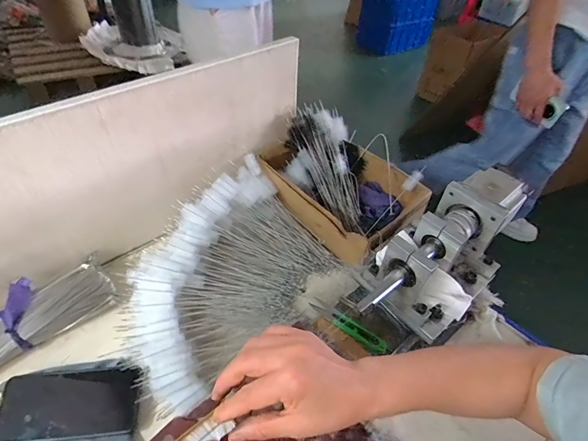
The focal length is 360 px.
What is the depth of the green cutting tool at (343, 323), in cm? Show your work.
Opposite edges: (315, 299), (388, 351)
Real size parallel to the image plane ≈ 12.4 cm
Apparent size = √((388 − 315)² + (351 − 299)²) = 90 px
Depth = focal length × real size ÷ apparent size = 360 × 12.4 ÷ 90 = 49.6 cm
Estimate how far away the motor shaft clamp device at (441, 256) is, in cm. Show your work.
Opposite edges: (508, 174), (393, 318)
Real size parallel to the image plane ≈ 25.3 cm
Apparent size = √((508 − 393)² + (318 − 174)²) = 184 px
Depth = focal length × real size ÷ apparent size = 360 × 25.3 ÷ 184 = 49.5 cm
